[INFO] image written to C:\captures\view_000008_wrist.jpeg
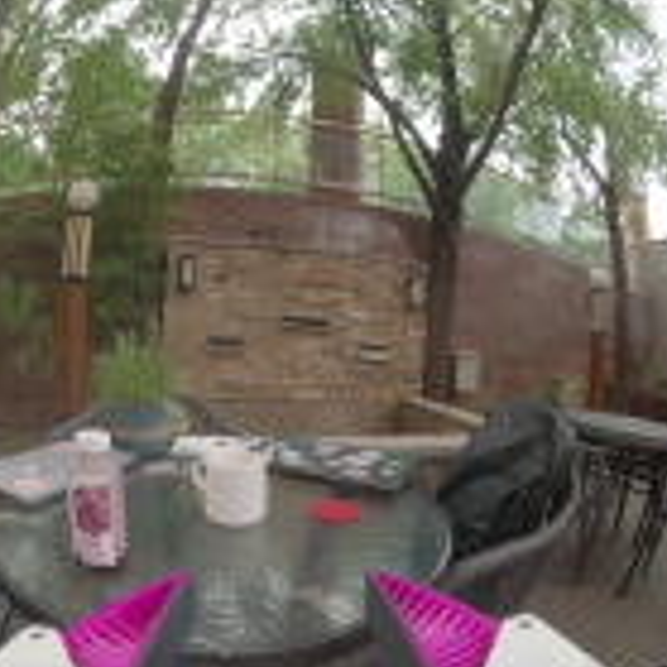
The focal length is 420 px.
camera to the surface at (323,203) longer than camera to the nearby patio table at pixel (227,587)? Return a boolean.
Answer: true
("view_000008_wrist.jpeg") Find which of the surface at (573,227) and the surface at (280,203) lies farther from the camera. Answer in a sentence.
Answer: That would be the surface at (573,227).
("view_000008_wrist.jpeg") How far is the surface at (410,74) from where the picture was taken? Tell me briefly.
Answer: Approximately 12.6 feet.
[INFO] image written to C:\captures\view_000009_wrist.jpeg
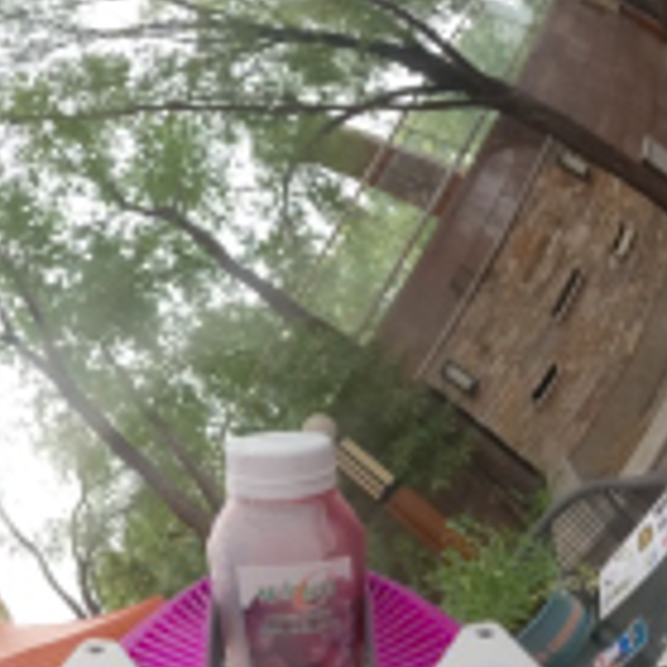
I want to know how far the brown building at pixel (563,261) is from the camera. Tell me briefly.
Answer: Looks like 9.8 feet.
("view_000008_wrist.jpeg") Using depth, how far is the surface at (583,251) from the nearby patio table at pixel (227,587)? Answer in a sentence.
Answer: It's about 19.9 feet.
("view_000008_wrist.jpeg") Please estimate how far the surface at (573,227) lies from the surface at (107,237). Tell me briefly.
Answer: ~18.0 feet
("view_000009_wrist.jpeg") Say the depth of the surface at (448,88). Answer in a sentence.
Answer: Its depth is about 11.0 feet.
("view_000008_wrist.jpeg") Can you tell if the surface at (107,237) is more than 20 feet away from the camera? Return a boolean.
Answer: false
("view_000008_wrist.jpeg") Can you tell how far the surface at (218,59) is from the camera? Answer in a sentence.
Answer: It's roughly 11.2 feet from the lens.
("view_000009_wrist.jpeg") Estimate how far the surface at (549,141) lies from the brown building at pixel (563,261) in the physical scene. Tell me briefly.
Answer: Approximately 3.8 feet.
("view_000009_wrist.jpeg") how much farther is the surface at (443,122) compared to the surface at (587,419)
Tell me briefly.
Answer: About 2.3 feet further away.
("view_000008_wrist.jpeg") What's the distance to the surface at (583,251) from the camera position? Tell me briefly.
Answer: Roughly 16.5 feet.
